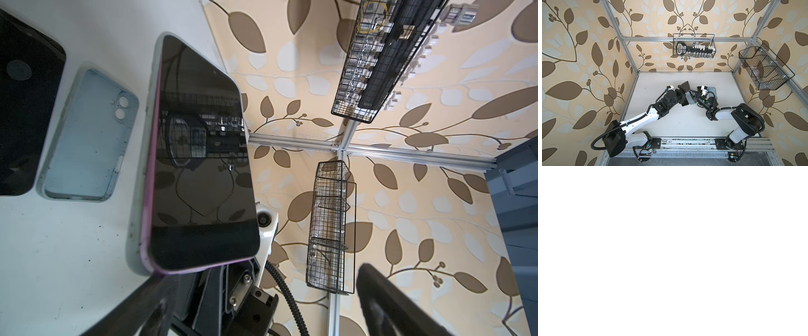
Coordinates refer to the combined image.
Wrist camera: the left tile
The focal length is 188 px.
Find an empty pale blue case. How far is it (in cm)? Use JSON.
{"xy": [87, 136], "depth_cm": 23.2}
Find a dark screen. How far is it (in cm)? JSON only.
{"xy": [200, 163], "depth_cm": 10.3}
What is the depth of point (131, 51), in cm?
27.5
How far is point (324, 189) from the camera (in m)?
0.720
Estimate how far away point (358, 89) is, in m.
0.362
